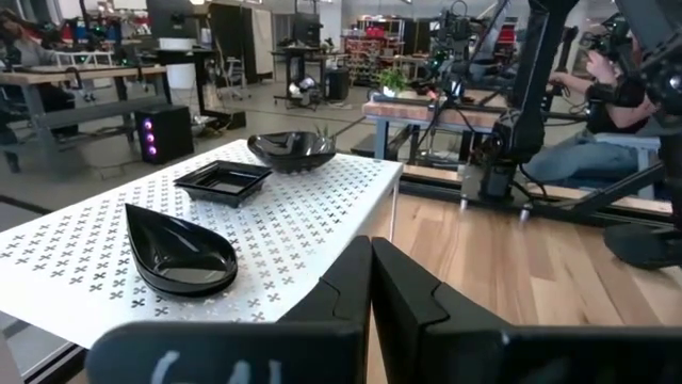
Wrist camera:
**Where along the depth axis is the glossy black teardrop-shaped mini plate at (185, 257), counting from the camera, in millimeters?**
209 millimeters.

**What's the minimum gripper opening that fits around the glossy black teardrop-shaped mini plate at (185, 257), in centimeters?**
6.6 centimeters.

